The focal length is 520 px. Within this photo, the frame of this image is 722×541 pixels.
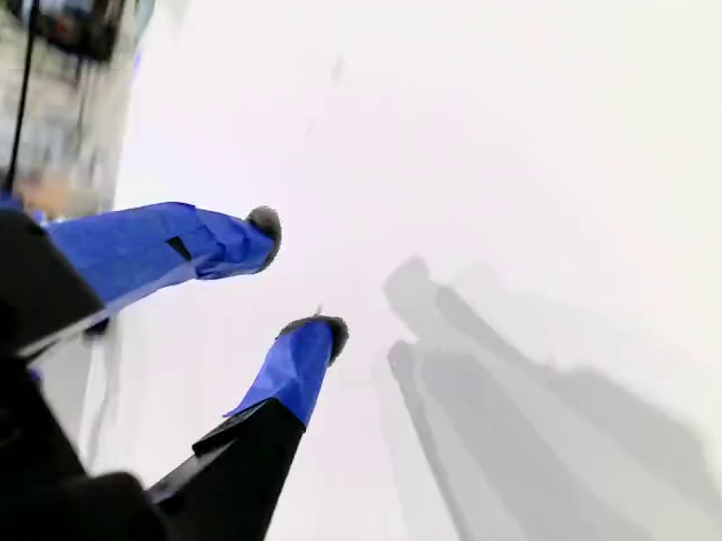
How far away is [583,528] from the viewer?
0.353 ft

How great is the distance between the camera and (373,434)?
0.522ft

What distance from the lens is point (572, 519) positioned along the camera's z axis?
4.32 inches

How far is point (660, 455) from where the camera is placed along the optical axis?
9.9 centimetres

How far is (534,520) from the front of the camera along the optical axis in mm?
116

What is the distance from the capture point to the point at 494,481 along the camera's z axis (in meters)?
0.12

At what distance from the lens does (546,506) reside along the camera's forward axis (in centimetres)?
11.4

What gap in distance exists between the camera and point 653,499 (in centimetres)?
9.9
